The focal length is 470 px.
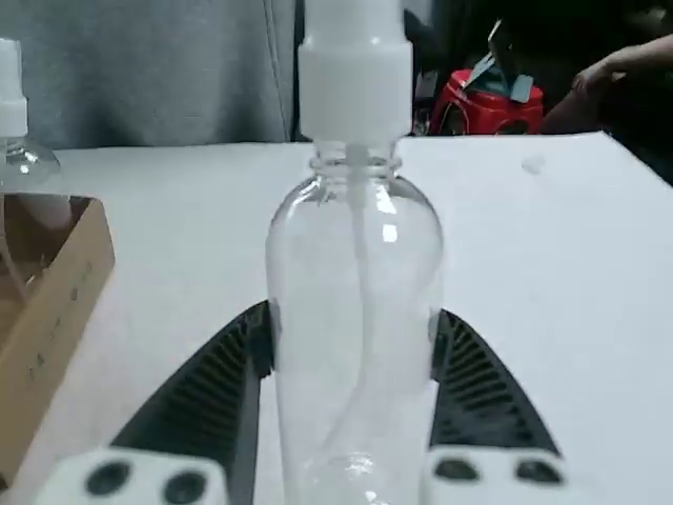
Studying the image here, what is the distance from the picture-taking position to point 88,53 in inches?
15.10

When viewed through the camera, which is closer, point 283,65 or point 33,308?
point 33,308

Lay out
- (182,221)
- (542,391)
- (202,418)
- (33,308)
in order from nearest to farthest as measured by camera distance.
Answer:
(202,418) < (33,308) < (542,391) < (182,221)

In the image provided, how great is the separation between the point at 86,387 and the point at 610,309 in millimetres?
353

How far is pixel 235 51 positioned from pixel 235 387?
38.2 centimetres

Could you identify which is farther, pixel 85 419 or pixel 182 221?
pixel 182 221

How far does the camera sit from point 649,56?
109.9 cm

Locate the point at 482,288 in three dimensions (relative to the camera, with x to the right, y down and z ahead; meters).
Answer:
(0.103, 0.027, 0.359)

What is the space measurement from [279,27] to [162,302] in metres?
0.256

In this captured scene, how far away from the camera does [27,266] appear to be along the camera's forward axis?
0.311 metres

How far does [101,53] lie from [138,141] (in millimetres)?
83

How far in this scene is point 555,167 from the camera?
52.1 centimetres

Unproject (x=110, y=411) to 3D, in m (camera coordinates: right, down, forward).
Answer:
(-0.123, 0.083, 0.249)

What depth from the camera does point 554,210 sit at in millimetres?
454

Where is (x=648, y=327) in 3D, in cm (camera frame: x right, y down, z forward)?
(21.7, 5.4, 34.2)

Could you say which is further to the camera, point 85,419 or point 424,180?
point 424,180

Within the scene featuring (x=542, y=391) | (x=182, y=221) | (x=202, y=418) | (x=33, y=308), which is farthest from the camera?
(x=182, y=221)

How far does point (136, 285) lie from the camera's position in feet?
1.057

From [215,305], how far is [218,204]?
119 mm

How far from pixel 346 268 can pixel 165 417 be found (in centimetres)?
4.9

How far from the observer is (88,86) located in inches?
15.84

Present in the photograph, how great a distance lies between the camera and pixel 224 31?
1.305 feet

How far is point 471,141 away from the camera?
1.805 feet
